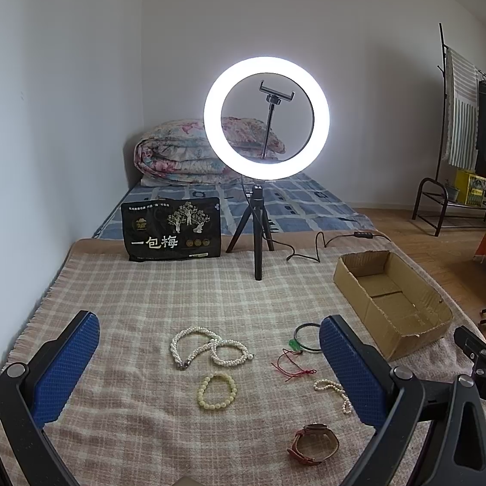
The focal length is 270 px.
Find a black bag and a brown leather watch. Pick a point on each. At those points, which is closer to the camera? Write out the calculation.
Black bag: at (162, 228), depth ≈ 62.4 cm
Brown leather watch: at (315, 429), depth ≈ 24.7 cm
Compare the depths: 24.7 < 62.4
Answer: brown leather watch
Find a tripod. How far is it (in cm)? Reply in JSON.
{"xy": [255, 209], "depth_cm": 58.3}
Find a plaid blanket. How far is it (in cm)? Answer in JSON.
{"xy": [133, 429], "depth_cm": 27.1}
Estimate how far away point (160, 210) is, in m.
0.614
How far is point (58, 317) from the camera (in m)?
0.447
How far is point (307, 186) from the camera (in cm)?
130.8
